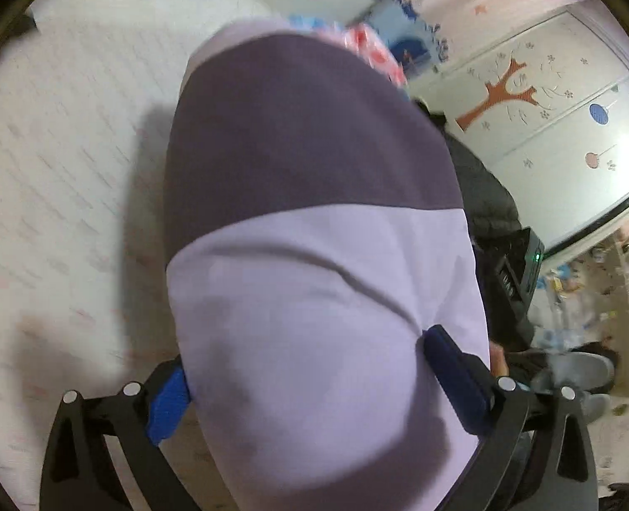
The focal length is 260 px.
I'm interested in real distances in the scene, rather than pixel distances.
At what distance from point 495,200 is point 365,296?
0.507 m

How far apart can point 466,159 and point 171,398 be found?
58.7cm

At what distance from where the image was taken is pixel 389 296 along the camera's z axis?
0.309 ft

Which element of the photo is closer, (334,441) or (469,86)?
(334,441)

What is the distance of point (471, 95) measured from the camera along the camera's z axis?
3.460ft

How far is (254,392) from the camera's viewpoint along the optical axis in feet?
0.246

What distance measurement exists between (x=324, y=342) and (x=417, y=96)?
67.57 inches

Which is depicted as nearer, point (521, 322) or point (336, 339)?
point (336, 339)

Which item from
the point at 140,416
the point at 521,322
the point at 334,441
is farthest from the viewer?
the point at 521,322

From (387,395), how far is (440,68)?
173.9cm

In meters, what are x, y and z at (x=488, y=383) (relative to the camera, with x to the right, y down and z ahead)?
(0.057, 0.042, 0.062)

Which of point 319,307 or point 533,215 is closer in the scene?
point 319,307

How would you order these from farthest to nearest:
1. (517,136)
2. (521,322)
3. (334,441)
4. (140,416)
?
(517,136) → (521,322) → (334,441) → (140,416)

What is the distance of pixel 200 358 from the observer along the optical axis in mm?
83

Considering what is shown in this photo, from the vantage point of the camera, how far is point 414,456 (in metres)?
0.074

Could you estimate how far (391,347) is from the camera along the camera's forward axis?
0.090 m

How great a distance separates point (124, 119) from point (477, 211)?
54.6 centimetres

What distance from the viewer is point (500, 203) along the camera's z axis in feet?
1.421

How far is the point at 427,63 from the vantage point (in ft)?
3.246

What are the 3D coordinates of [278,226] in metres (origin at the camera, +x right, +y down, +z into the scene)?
(-0.012, -0.010, 0.085)

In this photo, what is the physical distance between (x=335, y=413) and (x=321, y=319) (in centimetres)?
3.4

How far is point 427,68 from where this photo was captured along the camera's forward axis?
1040 mm

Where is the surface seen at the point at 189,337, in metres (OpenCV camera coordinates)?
(-0.048, 0.031, 0.086)
